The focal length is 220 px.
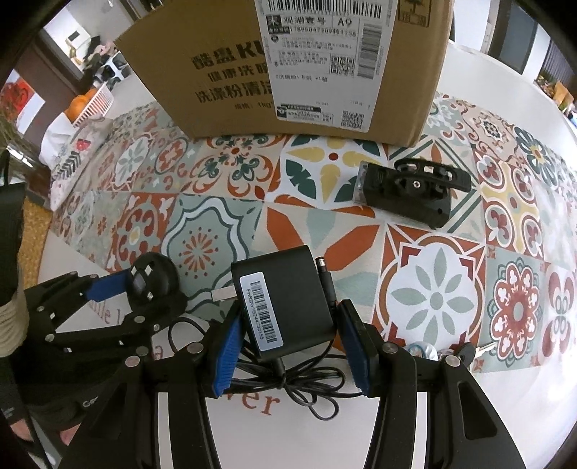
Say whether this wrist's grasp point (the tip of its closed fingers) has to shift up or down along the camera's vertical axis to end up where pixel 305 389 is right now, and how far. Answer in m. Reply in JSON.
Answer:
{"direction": "down", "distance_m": 0.039}

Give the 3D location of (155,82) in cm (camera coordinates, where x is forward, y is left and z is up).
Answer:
(12.5, 11.8, 14.5)

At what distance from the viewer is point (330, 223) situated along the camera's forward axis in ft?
0.51

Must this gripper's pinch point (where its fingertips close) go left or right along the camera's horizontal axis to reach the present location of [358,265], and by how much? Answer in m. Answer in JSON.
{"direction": "right", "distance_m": 0.044}

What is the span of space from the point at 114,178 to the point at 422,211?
37.3 cm

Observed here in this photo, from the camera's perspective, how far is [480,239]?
0.422 ft

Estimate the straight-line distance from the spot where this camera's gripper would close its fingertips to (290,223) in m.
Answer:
0.06

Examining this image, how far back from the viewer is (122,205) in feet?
0.71

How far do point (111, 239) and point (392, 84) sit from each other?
31.4 centimetres

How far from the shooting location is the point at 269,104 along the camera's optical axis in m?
0.15

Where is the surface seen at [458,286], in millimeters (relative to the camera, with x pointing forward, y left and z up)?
(125, -120, -27)

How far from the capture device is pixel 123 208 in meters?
0.21

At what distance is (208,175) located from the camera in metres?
0.19

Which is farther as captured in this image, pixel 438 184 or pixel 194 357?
pixel 438 184

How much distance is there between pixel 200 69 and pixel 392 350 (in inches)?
8.15

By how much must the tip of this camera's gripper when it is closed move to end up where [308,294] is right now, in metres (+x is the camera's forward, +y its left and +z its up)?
(-0.027, -0.007, 0.015)

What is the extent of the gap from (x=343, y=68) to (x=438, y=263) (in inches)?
5.74

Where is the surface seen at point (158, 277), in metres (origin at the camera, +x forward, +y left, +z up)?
(0.140, 0.096, -0.021)

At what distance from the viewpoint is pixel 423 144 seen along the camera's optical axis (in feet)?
0.52

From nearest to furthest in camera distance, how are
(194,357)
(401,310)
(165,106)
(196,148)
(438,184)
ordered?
(194,357) < (438,184) < (401,310) < (165,106) < (196,148)

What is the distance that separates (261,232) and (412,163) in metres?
0.12

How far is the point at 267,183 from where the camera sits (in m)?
0.18

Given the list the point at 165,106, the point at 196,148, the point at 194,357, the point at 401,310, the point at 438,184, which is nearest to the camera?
the point at 194,357

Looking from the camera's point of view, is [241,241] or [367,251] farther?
[241,241]

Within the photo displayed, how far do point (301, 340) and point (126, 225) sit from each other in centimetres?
23.1

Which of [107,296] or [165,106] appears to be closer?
[107,296]

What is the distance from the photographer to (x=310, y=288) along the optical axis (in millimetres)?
103
